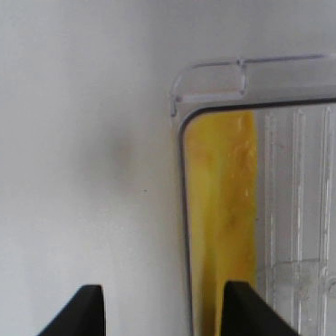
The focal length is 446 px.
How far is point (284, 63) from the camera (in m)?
0.17
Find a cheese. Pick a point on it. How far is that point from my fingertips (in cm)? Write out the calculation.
Where the fingertips would meet: at (161, 315), depth ≈ 12.1 cm
Cheese: at (222, 227), depth ≈ 17.3 cm
Forward = object depth - fingertip depth = 17.3 - 12.1 = 5.2 cm
Right of the fingertips ≈ 2.4 cm
Down from the fingertips ≈ -2.0 cm
Straight-line distance = √(forward² + right² + down²) = √(5.2² + 2.4² + (-2.0)²) = 6.1 cm
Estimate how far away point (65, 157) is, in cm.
17.7
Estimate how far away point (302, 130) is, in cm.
17.6
